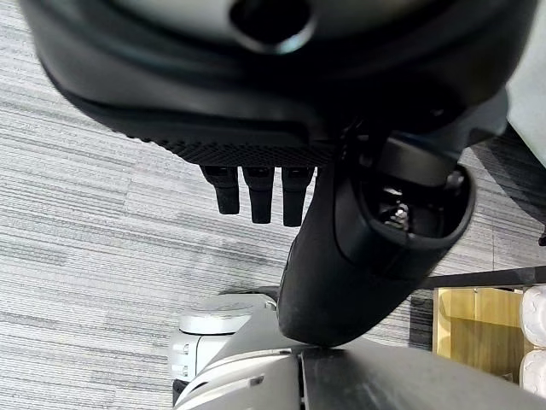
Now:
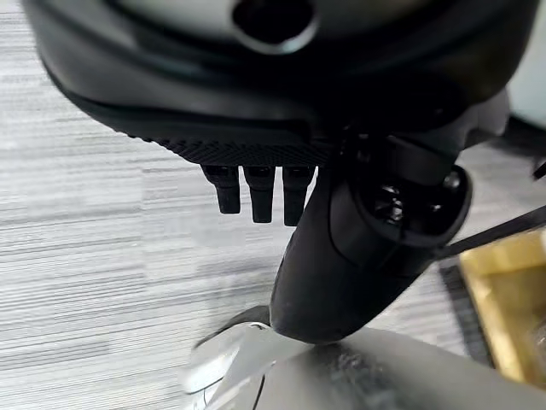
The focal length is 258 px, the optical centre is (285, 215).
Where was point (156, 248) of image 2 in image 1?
[146, 181]
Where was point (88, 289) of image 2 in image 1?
[67, 198]
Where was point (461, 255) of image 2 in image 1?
[438, 290]
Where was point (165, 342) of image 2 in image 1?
[126, 273]
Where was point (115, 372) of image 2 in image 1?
[69, 285]
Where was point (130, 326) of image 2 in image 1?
[98, 247]
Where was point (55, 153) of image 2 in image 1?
hidden
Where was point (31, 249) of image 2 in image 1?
[23, 140]
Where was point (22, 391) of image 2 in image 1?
out of view
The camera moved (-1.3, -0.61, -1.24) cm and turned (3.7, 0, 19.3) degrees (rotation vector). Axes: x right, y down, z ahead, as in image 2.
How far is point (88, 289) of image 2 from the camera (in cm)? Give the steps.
Match in image 1: (67, 198)
Lens distortion: small
With the camera's turn undone = (67, 198) rotated by (-3.7, 0, -19.3) degrees = (75, 288)
Parallax in x = 75 - 88 = -13 px
Pixels from centre = 75 - 285 = -210 px
Depth = (focal length · move right - pixels from centre · move ahead) / parallax = (258 · (-1.3) - (-210) · (-1.24)) / (-13) = (-335.4 - 260.4) / (-13) = -595.8 / (-13) = 45.8 cm
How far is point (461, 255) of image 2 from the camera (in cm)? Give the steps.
Match in image 1: (438, 290)
Lens distortion: small
With the camera's turn undone = (438, 290) rotated by (-3.7, 0, -19.3) degrees = (459, 252)
Parallax in y = 252 - 255 = -3 px, too small to triangulate
Depth by eye ≈ 53.7 cm
